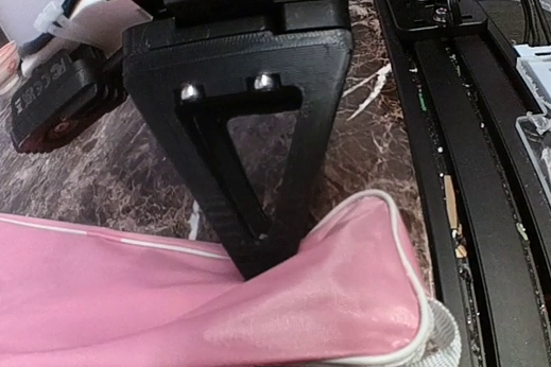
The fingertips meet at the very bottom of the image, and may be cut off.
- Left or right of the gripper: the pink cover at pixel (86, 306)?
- left
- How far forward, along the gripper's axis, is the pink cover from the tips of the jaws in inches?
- around 1.4 in
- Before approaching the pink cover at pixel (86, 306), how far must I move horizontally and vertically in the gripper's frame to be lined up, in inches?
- left by 4.2 in, then down by 1.1 in
